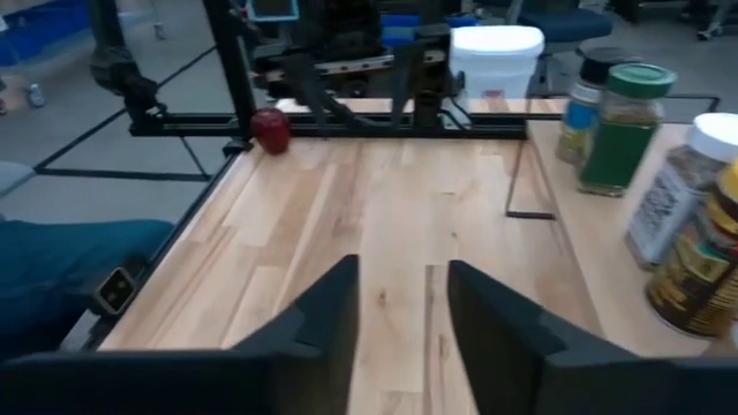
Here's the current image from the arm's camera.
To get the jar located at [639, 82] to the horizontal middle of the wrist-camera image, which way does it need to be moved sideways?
left
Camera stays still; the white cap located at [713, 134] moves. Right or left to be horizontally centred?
left
